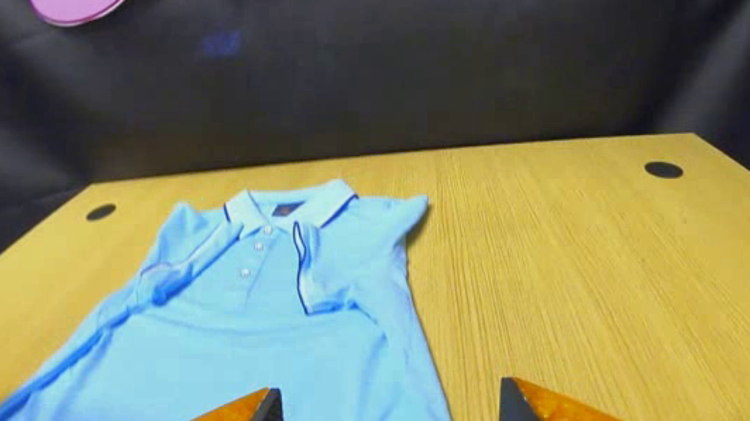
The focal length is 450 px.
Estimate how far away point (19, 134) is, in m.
0.633
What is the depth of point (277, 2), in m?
0.562
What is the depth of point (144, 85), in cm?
62.7
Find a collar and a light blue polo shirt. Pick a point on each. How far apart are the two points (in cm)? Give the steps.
Collar: at (316, 202), depth ≈ 54.9 cm
Light blue polo shirt: at (265, 300), depth ≈ 38.8 cm
Offset in the image plane ≈ 10.3 cm
Depth offset = 54.9 − 38.8 = 16.1 cm
Straight-line distance = √(offset in the image plane² + depth offset²) = √(10.3² + 16.1²) = 19.1 cm
